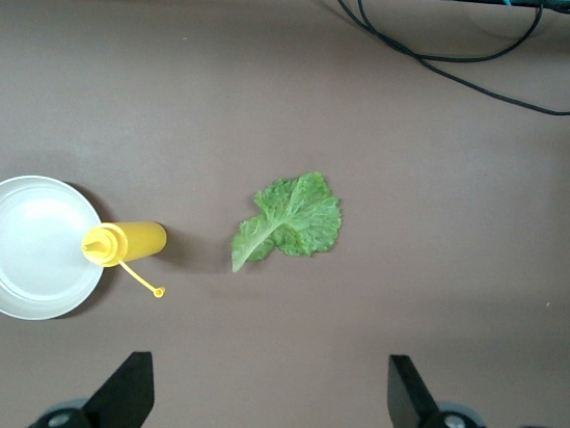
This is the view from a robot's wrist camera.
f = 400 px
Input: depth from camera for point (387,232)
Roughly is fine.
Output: 568 mm
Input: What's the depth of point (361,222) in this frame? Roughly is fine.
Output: 569 mm
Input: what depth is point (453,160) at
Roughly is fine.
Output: 563 mm
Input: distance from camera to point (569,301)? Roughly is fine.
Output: 559 mm
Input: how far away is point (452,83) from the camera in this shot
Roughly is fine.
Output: 562 mm
